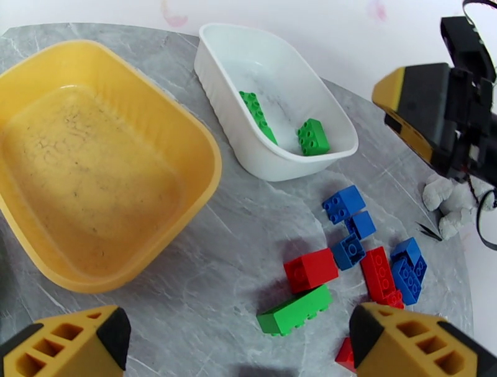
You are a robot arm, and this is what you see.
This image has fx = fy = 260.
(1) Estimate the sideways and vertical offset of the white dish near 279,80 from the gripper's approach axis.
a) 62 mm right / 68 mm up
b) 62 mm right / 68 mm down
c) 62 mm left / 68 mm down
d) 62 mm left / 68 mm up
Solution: a)
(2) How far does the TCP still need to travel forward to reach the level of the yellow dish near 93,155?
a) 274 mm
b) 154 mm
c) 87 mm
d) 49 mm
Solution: b)
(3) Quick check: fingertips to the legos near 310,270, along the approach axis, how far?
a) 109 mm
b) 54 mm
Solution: a)
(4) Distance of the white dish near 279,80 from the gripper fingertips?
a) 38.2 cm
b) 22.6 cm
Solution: a)
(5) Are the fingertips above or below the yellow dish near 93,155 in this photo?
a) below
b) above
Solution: a)
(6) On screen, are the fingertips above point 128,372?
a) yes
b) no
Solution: a)
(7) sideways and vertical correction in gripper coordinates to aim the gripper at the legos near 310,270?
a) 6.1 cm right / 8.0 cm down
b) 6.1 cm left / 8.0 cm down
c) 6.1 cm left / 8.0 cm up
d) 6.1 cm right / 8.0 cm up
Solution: a)
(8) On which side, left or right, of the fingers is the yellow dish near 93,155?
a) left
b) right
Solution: a)
